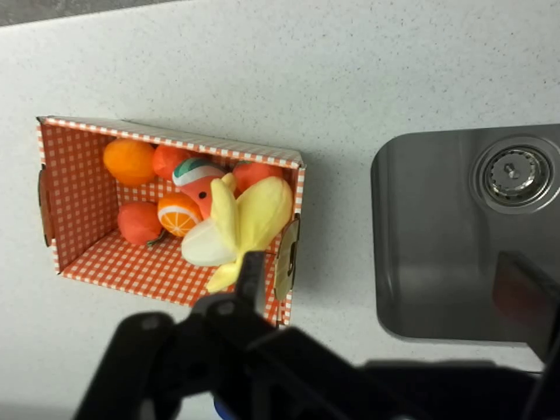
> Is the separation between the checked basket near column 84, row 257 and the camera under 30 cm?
Nope
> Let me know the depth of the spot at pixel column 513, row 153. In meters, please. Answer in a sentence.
In camera coordinates, the spot at pixel column 513, row 153 has a depth of 0.580 m.
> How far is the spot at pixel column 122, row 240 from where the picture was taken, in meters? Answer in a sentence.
The spot at pixel column 122, row 240 lies at roughly 0.532 m from the camera.
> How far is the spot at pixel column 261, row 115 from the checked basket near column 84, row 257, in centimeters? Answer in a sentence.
The distance of the spot at pixel column 261, row 115 from the checked basket near column 84, row 257 is about 26.3 cm.
